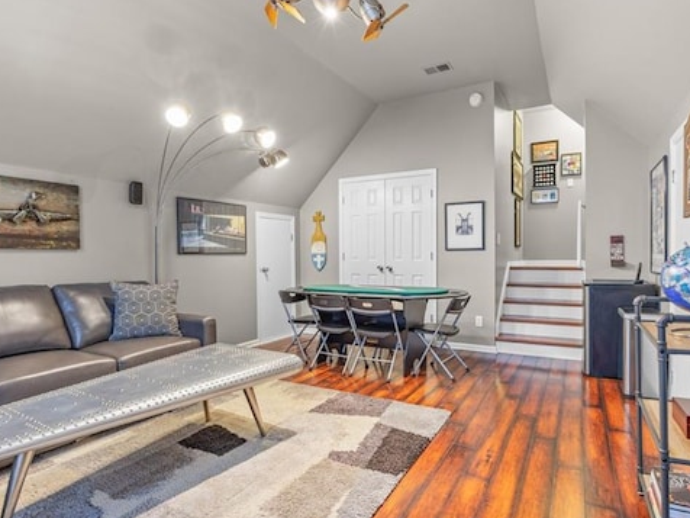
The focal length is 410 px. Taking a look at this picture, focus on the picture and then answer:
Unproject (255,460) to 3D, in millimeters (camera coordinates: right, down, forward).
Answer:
(-514, 1173, 2431)

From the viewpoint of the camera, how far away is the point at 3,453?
161 centimetres

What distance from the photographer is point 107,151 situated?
380 cm

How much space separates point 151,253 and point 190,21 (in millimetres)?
2297

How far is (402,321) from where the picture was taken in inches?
152

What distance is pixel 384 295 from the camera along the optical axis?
3.85 m

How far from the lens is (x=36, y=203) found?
3.50 m

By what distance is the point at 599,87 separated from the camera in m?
3.65

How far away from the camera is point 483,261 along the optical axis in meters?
4.98

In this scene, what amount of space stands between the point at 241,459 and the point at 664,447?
6.85ft

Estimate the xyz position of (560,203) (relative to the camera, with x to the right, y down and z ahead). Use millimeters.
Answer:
(3943, -1009, 7267)

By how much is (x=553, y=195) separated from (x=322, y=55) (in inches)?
203

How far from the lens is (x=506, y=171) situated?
567cm

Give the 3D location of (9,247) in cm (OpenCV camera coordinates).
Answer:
(-265, -10, 334)

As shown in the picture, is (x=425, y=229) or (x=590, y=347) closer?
(x=590, y=347)

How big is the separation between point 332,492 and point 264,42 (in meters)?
3.65

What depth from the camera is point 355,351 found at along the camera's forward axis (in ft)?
14.3

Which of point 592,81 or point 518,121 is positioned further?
point 518,121

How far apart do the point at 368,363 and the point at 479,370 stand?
1148 millimetres

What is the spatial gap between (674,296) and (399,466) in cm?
164

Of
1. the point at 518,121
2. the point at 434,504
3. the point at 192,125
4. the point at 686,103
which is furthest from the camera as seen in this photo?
the point at 518,121

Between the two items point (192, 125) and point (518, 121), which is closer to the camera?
point (192, 125)

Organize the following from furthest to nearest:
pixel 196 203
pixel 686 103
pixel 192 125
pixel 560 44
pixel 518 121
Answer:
pixel 518 121 > pixel 196 203 > pixel 192 125 > pixel 560 44 > pixel 686 103
